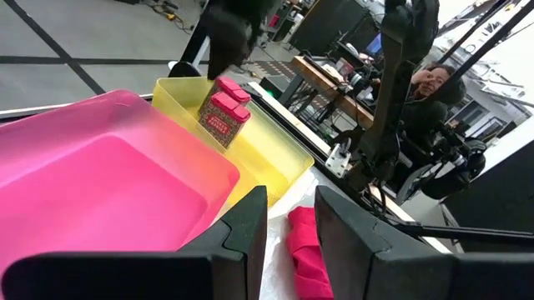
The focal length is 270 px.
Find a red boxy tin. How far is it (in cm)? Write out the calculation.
Pixel: (225, 116)
Edges: (205, 105), (239, 130)
Size in pixels = √((239 − 205)² + (130 − 105)²) = 42 px
True size ≈ 7.0 cm
Depth = focal length × true size / size in pixels = 270 × 7.0 / 42 = 45.0 cm
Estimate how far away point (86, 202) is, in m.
0.277
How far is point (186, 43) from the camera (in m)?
2.917
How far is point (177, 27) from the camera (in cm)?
309.8
